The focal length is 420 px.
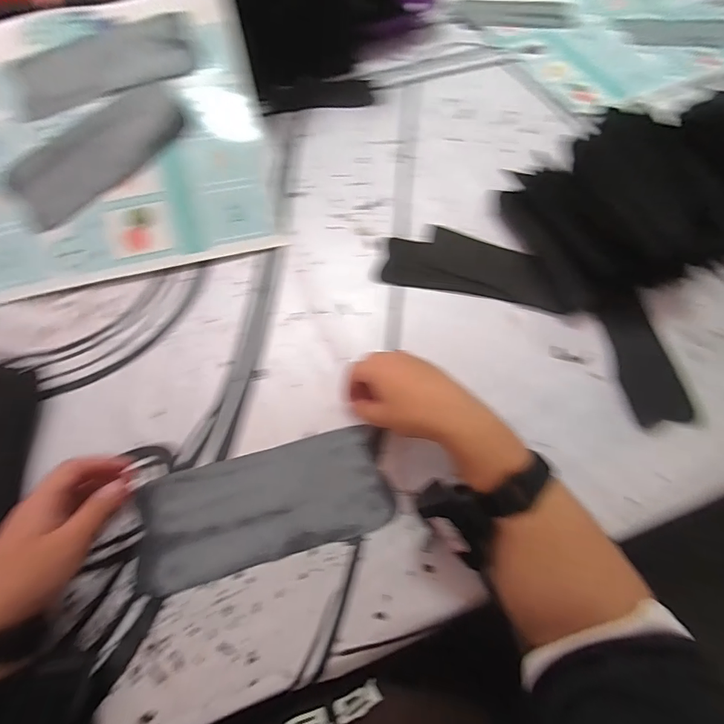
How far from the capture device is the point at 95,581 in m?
0.356

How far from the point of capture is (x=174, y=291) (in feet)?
1.589

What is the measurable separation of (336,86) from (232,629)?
0.761m

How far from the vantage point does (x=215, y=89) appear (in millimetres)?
537

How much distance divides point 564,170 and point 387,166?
23.7 centimetres

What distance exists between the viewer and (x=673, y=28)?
77.7cm

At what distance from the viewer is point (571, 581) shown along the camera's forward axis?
0.303 meters

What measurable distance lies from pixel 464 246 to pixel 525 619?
404 millimetres

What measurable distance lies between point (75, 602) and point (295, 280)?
37.0 centimetres

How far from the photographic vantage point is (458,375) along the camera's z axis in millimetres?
442

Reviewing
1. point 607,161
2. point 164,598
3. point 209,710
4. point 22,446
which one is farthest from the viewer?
point 607,161

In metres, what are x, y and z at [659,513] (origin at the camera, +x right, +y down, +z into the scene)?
(0.271, 0.138, 0.381)

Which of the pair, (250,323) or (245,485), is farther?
(250,323)

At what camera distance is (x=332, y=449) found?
0.403 meters

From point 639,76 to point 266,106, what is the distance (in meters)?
0.621

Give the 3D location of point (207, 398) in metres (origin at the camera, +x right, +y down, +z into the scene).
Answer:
(-0.158, 0.037, 0.426)

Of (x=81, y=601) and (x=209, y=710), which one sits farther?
(x=81, y=601)

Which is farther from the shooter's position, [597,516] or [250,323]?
[250,323]

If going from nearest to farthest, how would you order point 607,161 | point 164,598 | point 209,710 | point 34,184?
point 209,710
point 164,598
point 34,184
point 607,161

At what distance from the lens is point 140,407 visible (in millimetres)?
418

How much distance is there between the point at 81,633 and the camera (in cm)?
33.3

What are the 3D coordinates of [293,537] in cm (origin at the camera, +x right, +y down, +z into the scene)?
(-6.0, 15.5, 36.7)

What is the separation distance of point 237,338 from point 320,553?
0.238 meters
